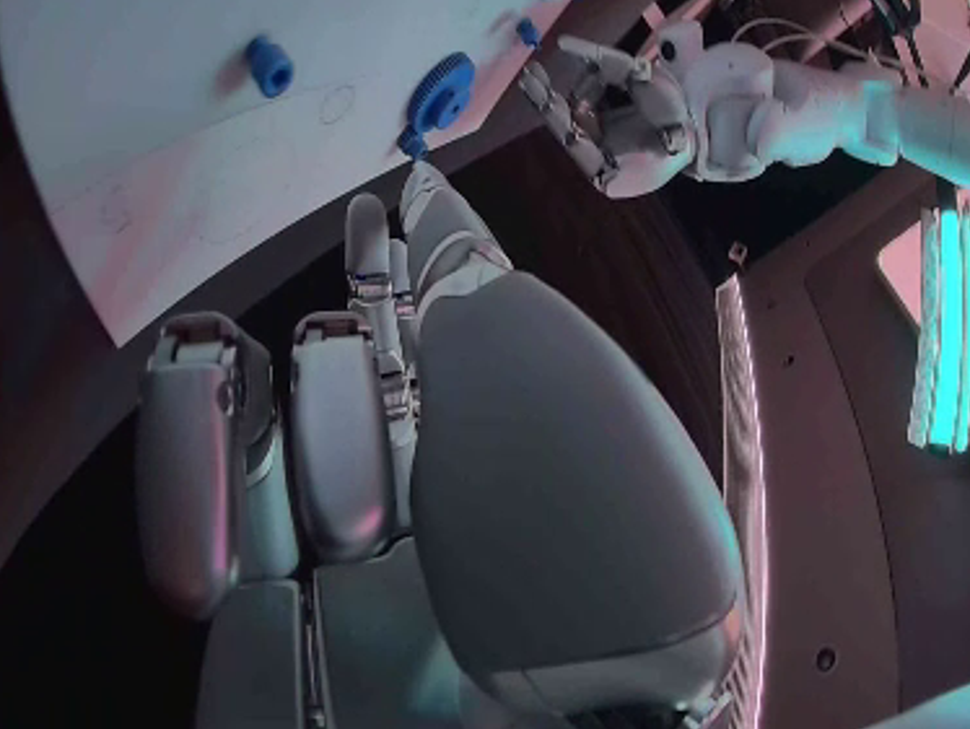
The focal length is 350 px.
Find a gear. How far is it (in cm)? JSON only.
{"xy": [437, 92], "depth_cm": 22.6}
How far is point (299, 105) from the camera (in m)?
0.144
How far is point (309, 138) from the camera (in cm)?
17.1
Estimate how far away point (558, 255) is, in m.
1.191
